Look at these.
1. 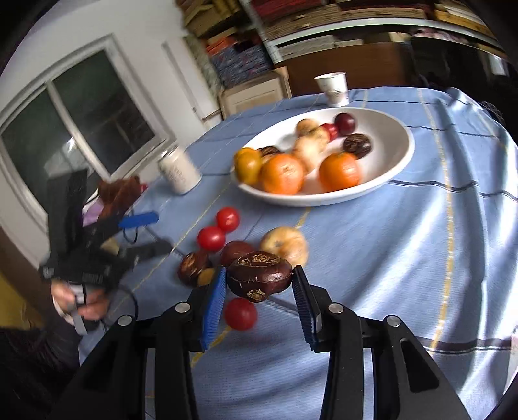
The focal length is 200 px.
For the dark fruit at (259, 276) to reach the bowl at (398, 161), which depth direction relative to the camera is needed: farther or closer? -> farther
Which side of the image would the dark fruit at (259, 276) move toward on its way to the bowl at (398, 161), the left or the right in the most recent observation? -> right
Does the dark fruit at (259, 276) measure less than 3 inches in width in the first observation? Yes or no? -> yes
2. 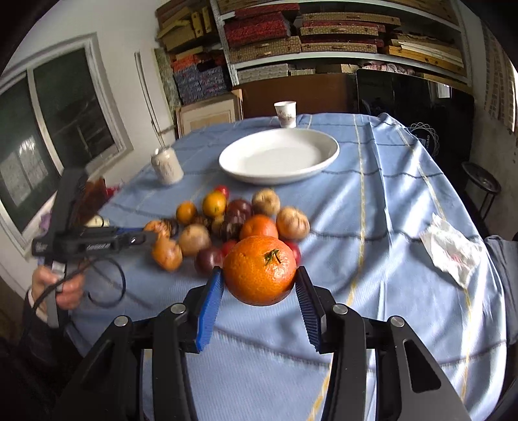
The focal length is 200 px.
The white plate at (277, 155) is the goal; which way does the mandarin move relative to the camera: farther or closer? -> farther
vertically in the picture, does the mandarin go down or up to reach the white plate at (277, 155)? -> up
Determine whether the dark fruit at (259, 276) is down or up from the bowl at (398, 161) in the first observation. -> down
